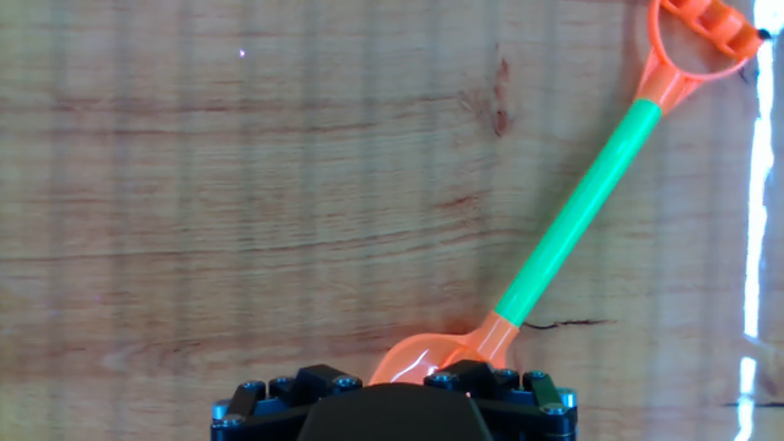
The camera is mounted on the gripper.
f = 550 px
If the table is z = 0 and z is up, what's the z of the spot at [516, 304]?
About 0.022 m
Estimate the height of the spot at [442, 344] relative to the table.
About 0.026 m
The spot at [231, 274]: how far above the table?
About 0.000 m
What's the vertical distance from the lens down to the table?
About 0.370 m
